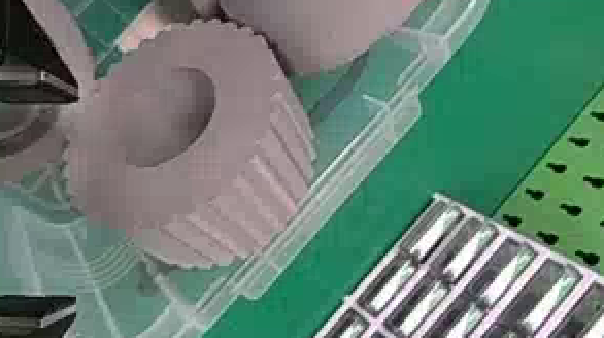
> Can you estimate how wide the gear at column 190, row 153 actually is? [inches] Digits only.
4.2
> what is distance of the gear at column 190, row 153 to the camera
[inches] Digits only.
6.9
